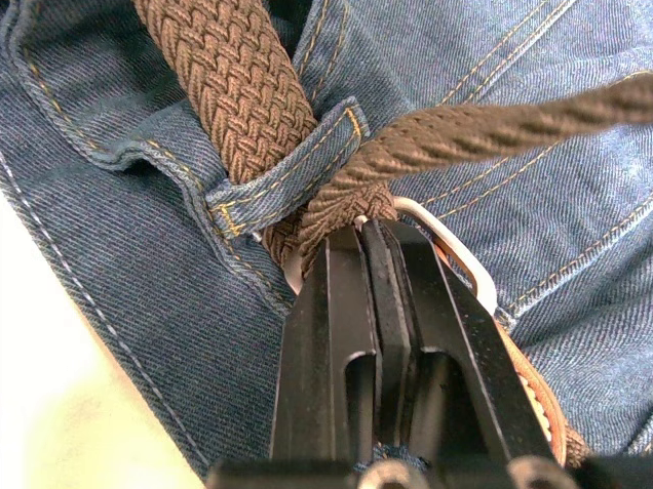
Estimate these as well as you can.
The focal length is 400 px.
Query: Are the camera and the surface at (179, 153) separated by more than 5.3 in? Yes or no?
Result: No
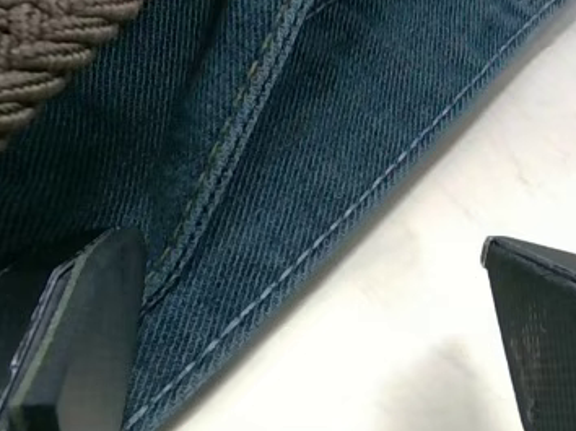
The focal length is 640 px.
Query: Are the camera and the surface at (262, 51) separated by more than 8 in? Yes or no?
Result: No
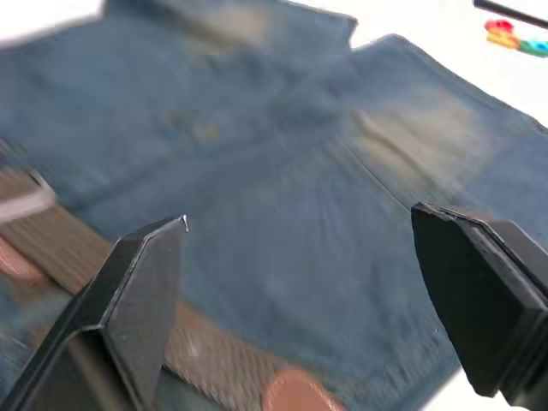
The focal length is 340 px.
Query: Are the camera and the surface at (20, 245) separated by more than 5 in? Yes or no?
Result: Yes
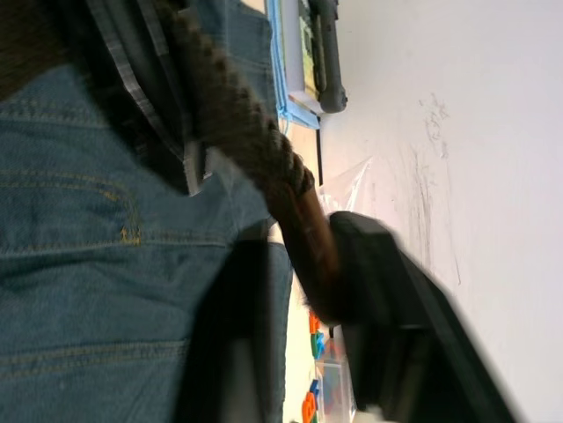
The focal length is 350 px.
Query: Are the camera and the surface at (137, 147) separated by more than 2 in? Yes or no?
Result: Yes
